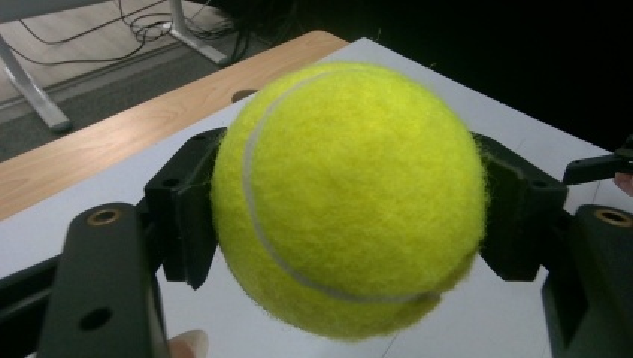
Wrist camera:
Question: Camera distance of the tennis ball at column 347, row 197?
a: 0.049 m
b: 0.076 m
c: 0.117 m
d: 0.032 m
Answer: a

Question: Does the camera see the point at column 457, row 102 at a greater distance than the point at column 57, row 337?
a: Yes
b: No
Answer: a

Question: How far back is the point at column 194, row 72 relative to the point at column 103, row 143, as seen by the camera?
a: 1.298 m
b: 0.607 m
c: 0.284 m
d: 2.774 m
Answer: a

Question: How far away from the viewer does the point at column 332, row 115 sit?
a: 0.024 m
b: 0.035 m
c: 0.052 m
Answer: c

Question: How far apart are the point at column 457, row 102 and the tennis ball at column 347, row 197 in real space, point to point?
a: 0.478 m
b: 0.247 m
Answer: a

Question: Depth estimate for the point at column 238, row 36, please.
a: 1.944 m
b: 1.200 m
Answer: a

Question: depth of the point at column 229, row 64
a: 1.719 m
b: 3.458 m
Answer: a

